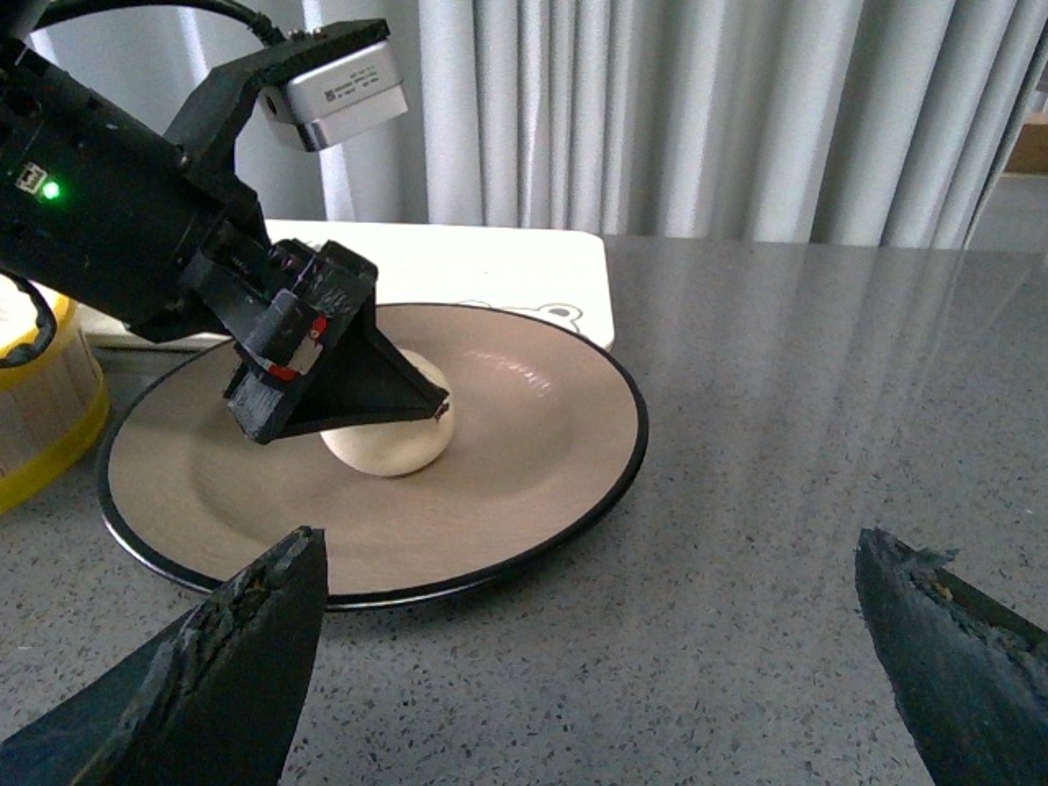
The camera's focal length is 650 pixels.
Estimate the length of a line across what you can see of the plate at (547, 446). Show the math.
Physical size ≈ 20.8 cm
Edges: (108, 524), (640, 396)
Size in the image = √((640 − 108)² + (524 − 396)²) = 547 px
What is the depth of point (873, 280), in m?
0.582
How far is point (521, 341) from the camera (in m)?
0.353
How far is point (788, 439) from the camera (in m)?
0.355
